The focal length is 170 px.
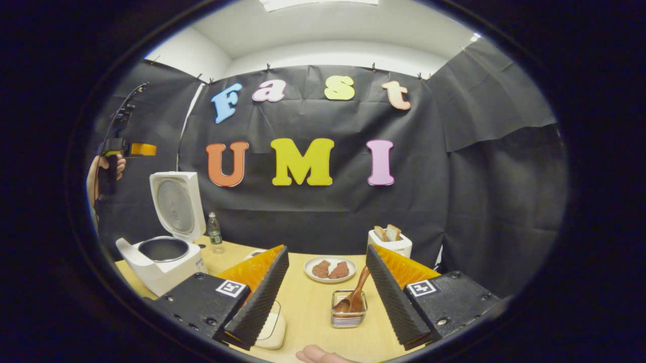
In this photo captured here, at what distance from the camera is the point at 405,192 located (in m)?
0.861

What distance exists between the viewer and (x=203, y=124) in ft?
2.486

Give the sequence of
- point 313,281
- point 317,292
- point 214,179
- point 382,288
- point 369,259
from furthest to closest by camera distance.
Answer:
point 214,179, point 313,281, point 317,292, point 369,259, point 382,288

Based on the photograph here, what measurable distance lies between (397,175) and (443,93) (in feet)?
2.640

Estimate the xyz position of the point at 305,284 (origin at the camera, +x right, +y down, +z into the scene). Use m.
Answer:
(-0.066, 0.389, 0.459)

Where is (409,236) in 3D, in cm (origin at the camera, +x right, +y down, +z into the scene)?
(51.7, 35.4, 84.3)

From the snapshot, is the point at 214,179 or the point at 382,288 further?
the point at 214,179

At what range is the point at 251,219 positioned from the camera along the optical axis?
0.874 meters

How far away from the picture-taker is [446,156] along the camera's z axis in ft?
2.696

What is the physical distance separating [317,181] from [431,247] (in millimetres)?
883

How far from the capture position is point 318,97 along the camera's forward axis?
90.0cm

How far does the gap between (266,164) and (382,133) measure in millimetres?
717

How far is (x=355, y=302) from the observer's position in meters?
0.250

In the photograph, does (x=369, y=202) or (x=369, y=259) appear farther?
(x=369, y=202)

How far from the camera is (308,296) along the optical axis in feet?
1.259

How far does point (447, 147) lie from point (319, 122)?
33.31 inches

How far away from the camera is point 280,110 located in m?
0.886
